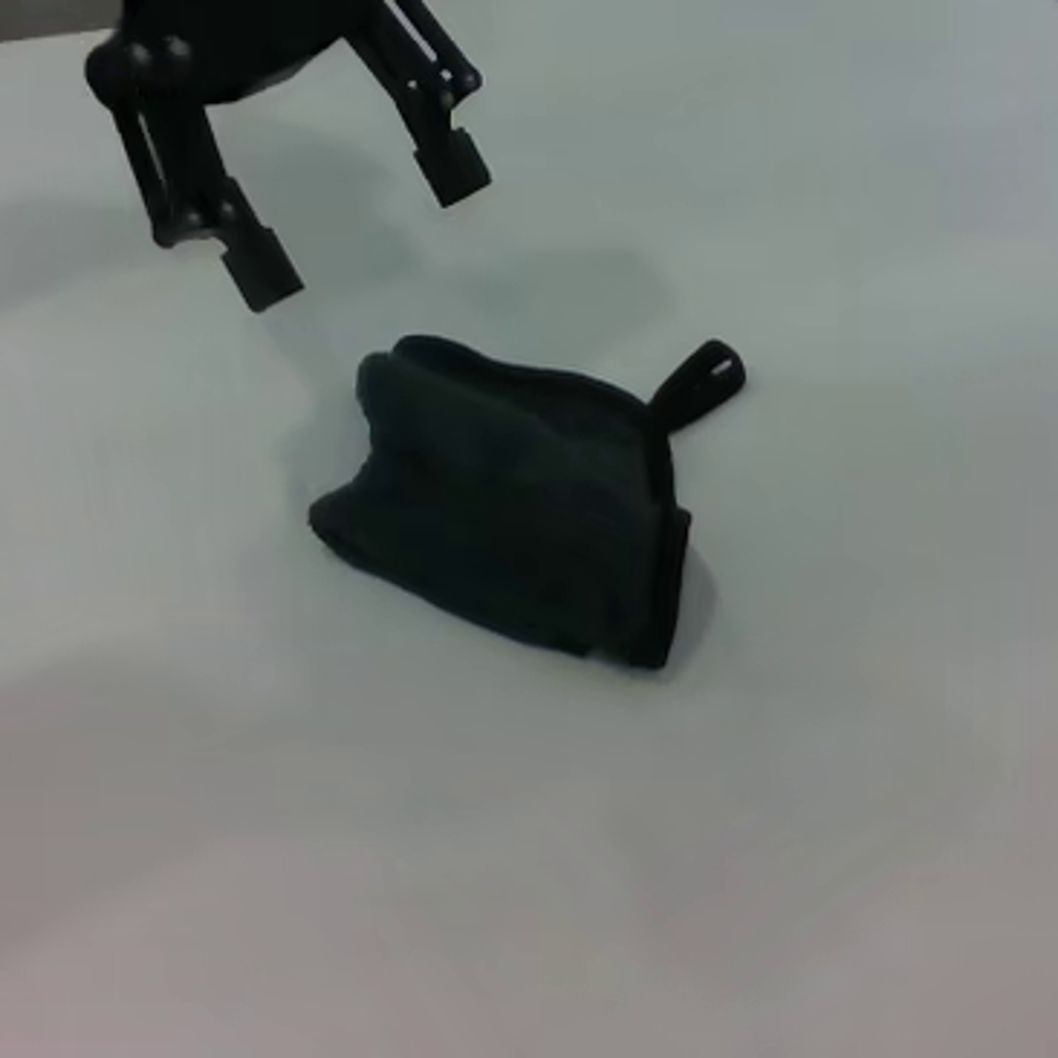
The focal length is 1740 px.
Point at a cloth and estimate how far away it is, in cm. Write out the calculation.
Position in the image: (515, 495)
Edge pixels: (372, 423), (681, 509)
Span in pixels = sqrt((681 - 372)^2 + (509 - 423)^2) = 321 px
Physical span ≈ 9.3 cm
Distance = focal length * physical span / span in pixels = 1740 * 9.3 / 321 = 50.4 cm
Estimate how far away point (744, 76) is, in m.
0.72
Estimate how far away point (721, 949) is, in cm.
39.0
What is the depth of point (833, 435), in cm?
53.6
